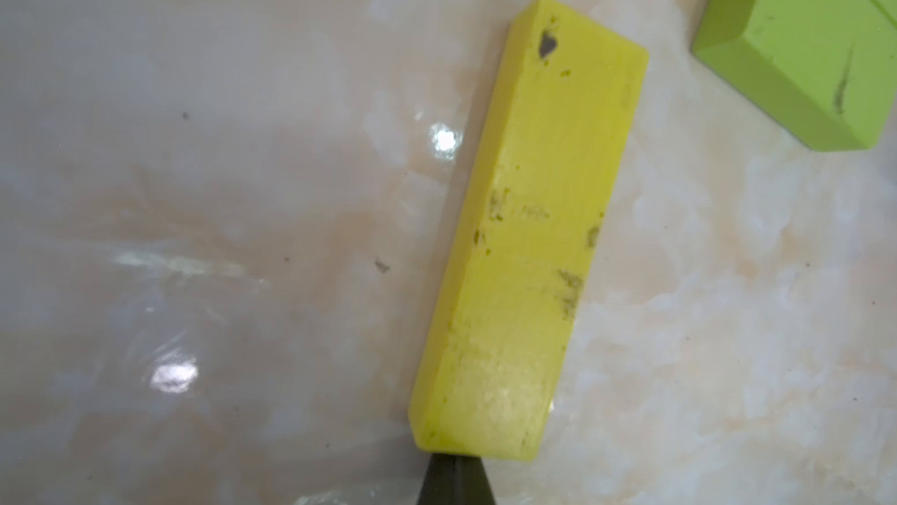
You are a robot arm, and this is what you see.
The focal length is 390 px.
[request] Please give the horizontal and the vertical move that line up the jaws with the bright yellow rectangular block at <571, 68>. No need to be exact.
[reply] 0.02 m right, 0.08 m up
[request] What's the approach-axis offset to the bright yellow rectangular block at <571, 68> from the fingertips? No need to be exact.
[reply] around 0.02 m
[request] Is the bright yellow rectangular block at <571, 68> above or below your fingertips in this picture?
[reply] above
